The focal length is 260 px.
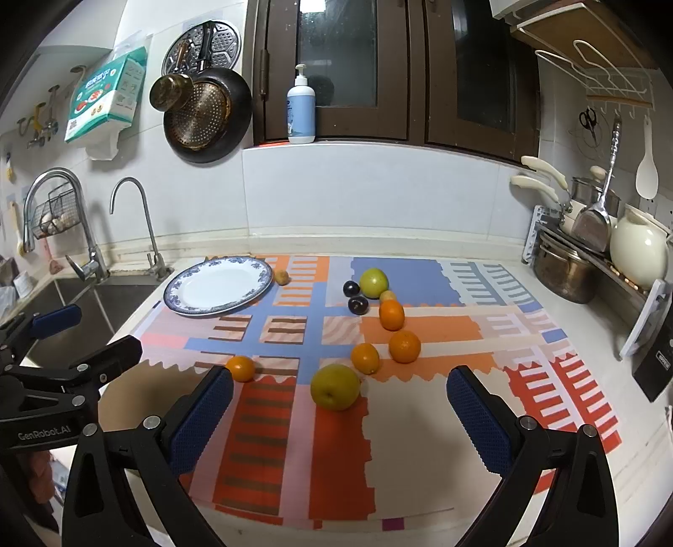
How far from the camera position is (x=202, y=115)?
1.269 feet

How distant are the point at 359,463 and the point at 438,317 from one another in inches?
10.26

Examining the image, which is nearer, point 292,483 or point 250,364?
point 292,483

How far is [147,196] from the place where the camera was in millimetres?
509

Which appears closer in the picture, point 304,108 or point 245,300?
point 245,300

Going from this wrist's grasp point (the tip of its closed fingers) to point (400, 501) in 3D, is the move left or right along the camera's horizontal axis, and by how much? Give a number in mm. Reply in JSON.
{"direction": "right", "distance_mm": 50}

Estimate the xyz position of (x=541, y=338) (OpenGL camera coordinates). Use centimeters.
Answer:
(32.9, -8.0, -32.7)

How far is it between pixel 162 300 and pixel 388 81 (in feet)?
2.219

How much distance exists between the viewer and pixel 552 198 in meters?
0.428

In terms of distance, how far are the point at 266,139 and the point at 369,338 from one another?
19.96 inches

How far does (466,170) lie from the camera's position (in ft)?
1.615

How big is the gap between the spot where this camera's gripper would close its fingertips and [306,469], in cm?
14.2

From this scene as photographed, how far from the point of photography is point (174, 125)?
0.390 meters

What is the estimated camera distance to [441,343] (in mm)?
335

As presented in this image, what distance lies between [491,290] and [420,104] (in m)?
0.450

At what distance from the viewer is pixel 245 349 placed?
0.323 m

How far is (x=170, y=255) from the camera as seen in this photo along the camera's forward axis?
22.96 inches

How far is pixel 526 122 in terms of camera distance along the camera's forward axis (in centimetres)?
45.7

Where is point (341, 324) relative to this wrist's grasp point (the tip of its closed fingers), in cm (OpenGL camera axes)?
(0.1, -1.4, -24.4)

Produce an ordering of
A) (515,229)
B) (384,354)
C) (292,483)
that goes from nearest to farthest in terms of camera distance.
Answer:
(292,483)
(384,354)
(515,229)

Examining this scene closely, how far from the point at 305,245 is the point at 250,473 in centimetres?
47.8

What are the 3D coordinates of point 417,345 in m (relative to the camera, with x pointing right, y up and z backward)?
(0.092, -0.066, -0.297)

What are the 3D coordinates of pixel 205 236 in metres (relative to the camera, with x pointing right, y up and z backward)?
(-0.337, 0.133, -0.574)

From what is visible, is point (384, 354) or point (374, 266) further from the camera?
point (374, 266)

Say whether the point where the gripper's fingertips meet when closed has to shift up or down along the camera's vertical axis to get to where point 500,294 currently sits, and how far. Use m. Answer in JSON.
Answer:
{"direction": "up", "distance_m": 0.027}

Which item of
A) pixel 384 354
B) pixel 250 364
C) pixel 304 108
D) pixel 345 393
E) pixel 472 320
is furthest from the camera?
pixel 304 108

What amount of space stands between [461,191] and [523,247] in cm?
25.0
